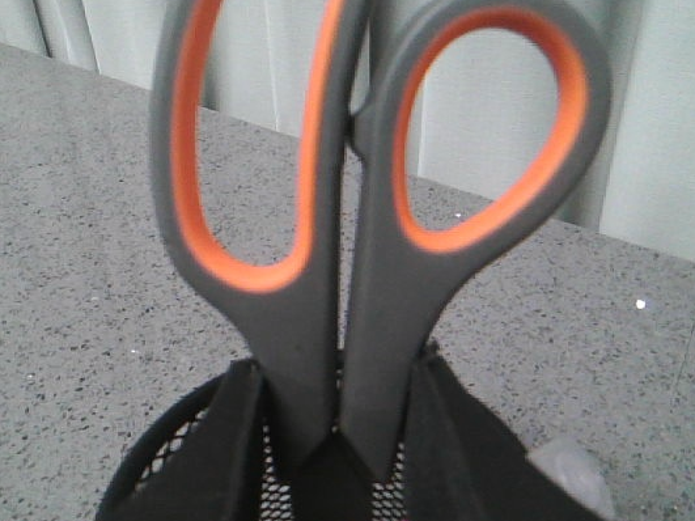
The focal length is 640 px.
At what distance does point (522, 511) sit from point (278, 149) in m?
0.40

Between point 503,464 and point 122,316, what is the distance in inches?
10.34

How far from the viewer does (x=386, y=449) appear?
115 millimetres

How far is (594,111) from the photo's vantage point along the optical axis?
121mm

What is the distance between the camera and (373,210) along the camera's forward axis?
0.12m

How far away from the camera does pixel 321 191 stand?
0.11m

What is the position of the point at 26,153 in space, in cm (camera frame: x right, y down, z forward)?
(-21.8, -7.3, 43.4)

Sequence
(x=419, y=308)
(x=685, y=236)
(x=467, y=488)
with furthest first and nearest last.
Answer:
(x=685, y=236)
(x=419, y=308)
(x=467, y=488)

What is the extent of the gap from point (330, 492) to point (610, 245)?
301mm

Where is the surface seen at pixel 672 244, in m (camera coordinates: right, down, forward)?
(0.181, -0.009, 0.362)

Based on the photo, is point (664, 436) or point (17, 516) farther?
point (664, 436)

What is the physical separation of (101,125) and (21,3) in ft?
0.62

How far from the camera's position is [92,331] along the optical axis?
300 millimetres

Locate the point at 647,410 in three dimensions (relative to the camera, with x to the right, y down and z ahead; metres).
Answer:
(0.125, 0.062, 0.275)

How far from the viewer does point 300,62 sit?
0.42m

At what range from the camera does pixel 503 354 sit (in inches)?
11.74

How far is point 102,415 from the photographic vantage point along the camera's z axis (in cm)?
26.2

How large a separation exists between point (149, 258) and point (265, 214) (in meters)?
0.07

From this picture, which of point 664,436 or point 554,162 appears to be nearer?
point 554,162

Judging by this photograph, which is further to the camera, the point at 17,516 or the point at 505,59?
the point at 505,59

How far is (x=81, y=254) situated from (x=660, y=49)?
315mm

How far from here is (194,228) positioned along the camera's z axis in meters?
0.11

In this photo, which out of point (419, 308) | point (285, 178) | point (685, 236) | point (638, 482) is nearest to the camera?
point (419, 308)
